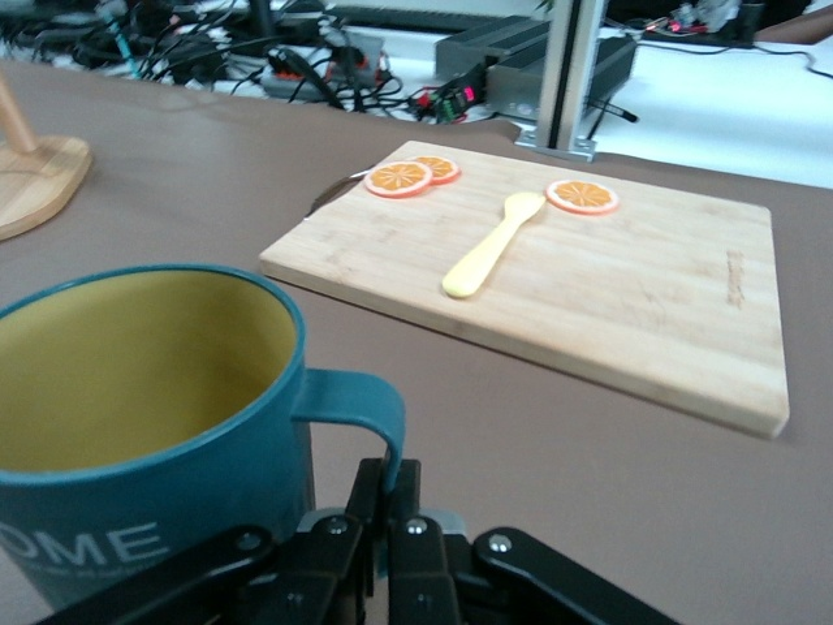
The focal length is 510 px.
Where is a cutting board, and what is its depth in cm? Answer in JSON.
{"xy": [646, 300], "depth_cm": 31.6}
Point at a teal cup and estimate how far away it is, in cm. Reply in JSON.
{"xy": [160, 396], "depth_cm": 16.0}
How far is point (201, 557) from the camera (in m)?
0.11
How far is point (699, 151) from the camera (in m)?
0.55
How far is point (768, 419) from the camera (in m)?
0.25
